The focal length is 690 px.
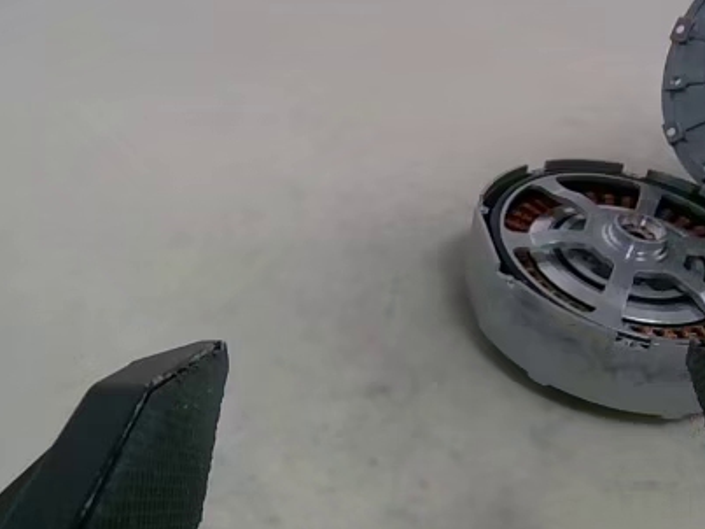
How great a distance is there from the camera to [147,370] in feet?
0.276

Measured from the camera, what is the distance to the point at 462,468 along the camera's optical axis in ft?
0.549

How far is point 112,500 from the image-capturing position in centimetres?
6.4

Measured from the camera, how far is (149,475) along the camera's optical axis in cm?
7.3

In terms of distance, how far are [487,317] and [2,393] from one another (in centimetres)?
12.9

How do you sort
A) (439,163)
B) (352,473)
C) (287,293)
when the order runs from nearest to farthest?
(352,473) → (287,293) → (439,163)

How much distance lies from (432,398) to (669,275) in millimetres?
73

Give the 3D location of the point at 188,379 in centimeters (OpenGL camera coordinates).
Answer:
(-2.1, -1.5, -8.7)

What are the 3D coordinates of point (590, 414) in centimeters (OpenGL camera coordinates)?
(6.5, -4.1, -18.4)

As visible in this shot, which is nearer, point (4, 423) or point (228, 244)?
point (4, 423)

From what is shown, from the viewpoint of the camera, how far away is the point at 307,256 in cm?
23.1

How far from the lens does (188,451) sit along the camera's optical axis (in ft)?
0.282

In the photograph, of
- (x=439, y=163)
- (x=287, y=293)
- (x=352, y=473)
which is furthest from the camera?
(x=439, y=163)

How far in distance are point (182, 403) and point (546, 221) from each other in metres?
0.145

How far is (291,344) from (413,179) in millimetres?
103

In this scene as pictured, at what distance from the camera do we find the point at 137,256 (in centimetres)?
22.5

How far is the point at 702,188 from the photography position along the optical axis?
207mm

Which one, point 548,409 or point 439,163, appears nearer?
point 548,409

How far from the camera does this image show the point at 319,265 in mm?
228

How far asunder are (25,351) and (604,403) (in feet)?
0.510

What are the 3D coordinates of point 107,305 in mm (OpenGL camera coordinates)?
(-72, -12, -206)

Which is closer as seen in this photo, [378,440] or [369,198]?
[378,440]
